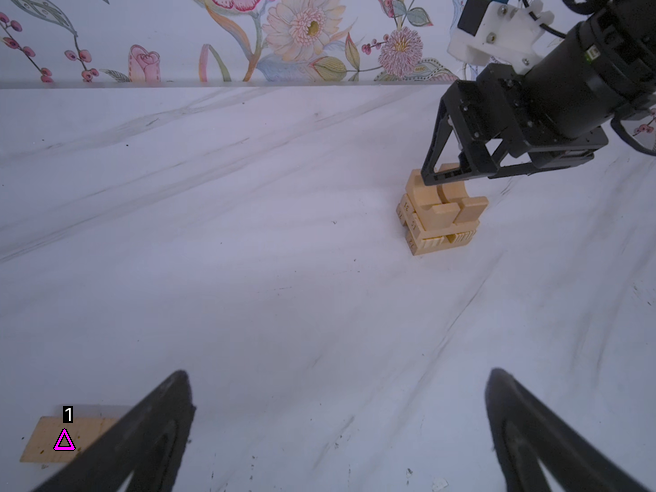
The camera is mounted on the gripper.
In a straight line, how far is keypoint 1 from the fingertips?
roughly 243 millimeters
